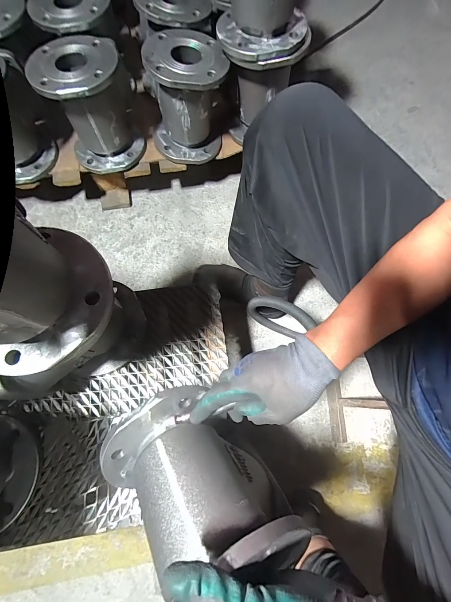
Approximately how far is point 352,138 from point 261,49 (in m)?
0.33

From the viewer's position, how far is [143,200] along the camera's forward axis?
852 millimetres

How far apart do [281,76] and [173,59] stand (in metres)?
0.23

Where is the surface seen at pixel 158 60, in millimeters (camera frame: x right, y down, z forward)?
(-133, -476, 546)

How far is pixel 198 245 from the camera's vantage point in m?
0.82

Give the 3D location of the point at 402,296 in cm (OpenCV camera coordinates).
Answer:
(19.3, -0.5, 30.1)

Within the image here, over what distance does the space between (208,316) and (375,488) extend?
1.926 ft

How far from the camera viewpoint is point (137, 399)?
0.50m

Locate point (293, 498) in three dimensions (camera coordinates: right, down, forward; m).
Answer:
(0.158, 0.453, 0.634)

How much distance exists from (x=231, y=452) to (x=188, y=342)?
226 millimetres

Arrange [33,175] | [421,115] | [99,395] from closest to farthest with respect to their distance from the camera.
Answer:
[99,395] → [33,175] → [421,115]

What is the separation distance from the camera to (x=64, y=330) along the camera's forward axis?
31.4 cm

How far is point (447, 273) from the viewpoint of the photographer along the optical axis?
0.29 meters

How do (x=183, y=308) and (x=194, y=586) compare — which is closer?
(x=194, y=586)

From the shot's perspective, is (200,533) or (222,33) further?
(222,33)

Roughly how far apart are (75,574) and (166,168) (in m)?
0.96

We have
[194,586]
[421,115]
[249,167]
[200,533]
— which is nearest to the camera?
[194,586]

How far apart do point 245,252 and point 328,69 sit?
938mm

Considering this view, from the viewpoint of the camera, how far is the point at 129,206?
0.84 metres

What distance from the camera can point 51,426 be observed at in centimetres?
48.2

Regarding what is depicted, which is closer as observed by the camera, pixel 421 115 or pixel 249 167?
pixel 249 167

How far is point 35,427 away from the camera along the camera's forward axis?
1.564 ft

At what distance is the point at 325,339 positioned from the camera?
0.32 m
